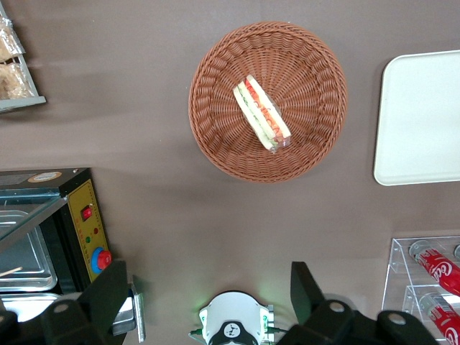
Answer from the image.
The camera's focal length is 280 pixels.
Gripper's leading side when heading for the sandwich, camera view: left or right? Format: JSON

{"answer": "right"}

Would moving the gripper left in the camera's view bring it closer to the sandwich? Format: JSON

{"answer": "no"}

